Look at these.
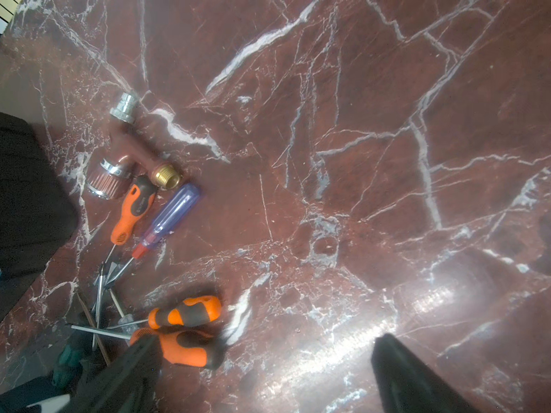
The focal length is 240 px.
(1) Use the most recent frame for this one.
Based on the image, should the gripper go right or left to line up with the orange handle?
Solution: Left
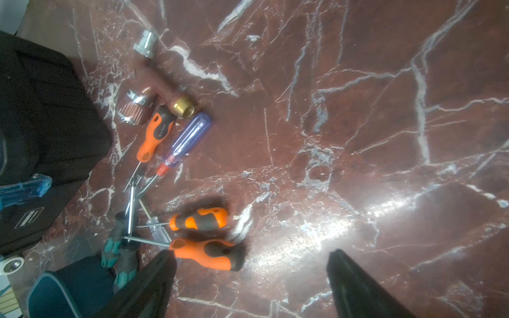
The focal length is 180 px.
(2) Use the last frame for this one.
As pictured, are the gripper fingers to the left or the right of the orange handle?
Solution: Right
